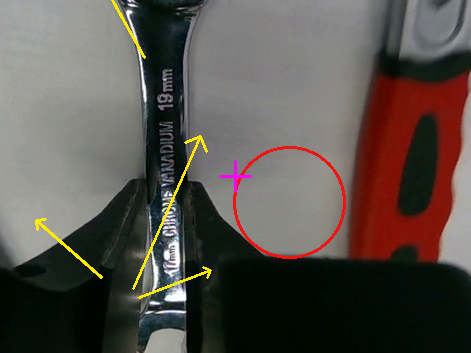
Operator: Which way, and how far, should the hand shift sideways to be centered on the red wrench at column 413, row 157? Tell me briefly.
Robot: Best guess: 8.1 cm to the right.
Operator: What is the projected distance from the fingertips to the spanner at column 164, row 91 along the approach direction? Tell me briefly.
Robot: About 0.9 cm, forward only.
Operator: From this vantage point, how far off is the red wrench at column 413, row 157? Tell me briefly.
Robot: Roughly 13.6 cm.
